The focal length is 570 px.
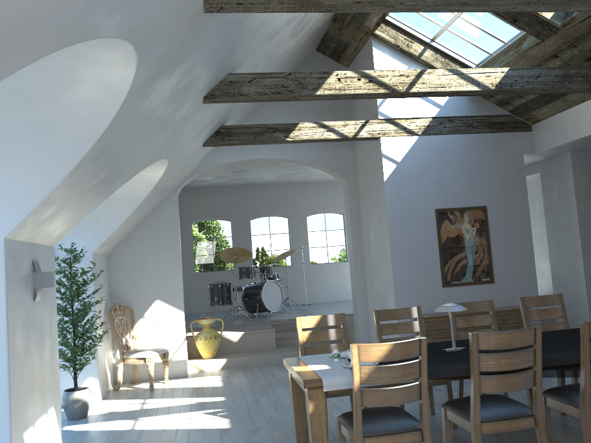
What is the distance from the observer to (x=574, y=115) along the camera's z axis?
7.12m

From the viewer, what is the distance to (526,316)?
18.4 feet

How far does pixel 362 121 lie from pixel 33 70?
499 cm

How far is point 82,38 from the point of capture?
256cm

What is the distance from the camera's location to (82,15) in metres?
2.41

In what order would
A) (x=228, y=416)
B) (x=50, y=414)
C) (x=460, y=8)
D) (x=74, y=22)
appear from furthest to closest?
1. (x=228, y=416)
2. (x=50, y=414)
3. (x=460, y=8)
4. (x=74, y=22)

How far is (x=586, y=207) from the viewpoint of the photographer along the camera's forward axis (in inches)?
317

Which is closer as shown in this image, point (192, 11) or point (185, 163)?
point (192, 11)

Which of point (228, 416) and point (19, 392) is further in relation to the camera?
point (228, 416)

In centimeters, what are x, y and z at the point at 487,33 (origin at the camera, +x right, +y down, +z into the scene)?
(236, -231, 702)

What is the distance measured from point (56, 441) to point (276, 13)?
4159mm

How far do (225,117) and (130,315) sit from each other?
316 centimetres

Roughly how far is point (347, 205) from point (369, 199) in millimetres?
673

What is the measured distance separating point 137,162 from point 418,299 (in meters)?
4.14

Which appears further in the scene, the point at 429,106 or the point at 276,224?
the point at 276,224

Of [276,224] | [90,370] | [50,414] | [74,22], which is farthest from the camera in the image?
[276,224]

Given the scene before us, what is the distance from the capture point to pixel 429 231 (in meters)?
7.65

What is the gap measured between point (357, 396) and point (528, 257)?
531 cm

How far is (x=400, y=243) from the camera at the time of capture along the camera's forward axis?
24.8 feet

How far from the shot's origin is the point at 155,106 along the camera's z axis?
4.30 metres

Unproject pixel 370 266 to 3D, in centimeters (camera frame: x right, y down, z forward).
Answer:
(111, 66, 847)

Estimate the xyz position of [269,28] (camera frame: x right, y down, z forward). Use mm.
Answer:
(-240, -1795, 5297)

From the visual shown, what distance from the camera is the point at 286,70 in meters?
8.14
